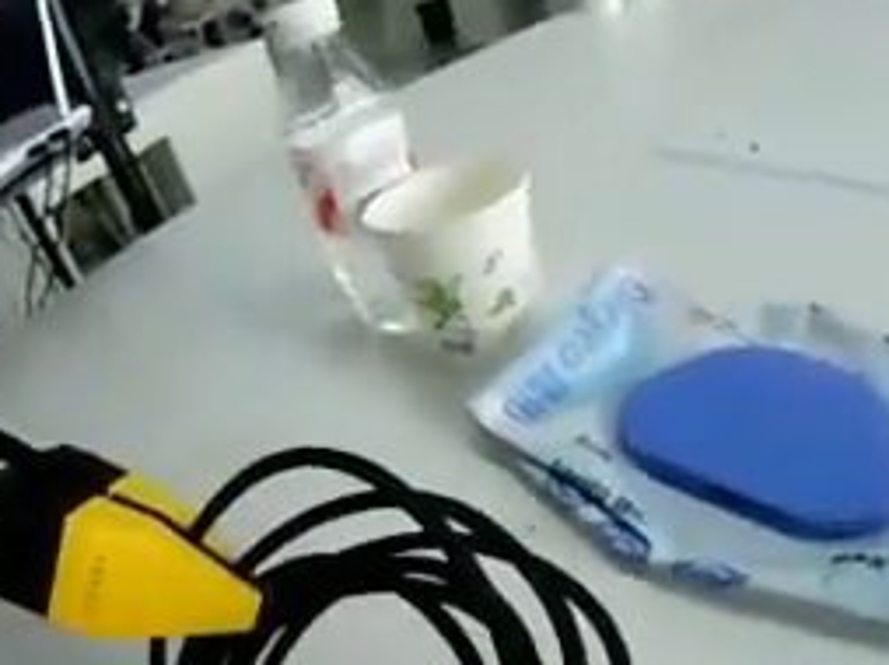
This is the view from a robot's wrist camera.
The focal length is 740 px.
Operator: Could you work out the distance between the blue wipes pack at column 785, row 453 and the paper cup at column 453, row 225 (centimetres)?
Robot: 15.2
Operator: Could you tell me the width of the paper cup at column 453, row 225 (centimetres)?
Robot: 6.2
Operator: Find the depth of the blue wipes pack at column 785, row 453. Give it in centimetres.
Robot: 23.9
